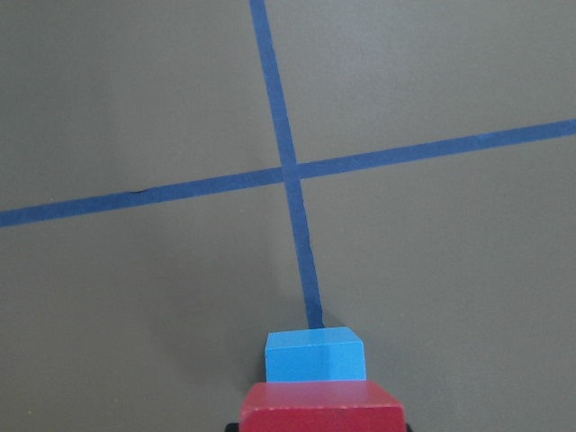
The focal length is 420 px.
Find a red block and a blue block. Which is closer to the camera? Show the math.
Red block: pixel (320, 405), depth ≈ 13.8 cm
Blue block: pixel (319, 355), depth ≈ 20.4 cm
Compare the depths: 13.8 < 20.4
Closer to the camera: red block
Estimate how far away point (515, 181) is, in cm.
26.7
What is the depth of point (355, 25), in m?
0.277
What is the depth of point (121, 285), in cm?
25.4
